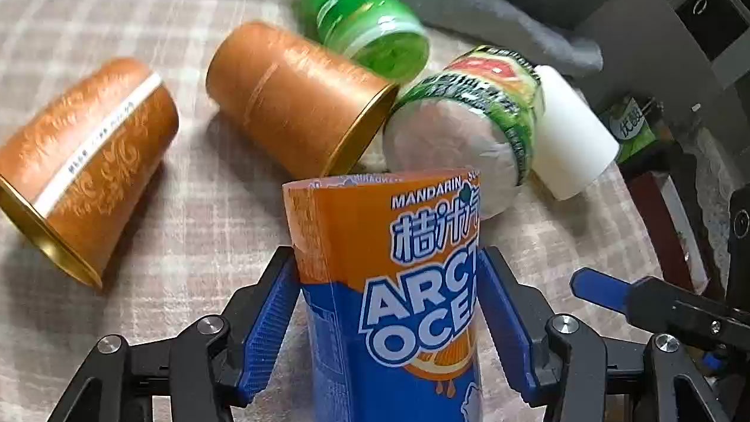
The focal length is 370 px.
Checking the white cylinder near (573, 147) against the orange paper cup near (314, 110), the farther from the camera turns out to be the white cylinder.
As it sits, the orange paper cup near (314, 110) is 7.0 cm tall.
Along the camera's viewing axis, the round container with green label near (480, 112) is 16.8 cm out.
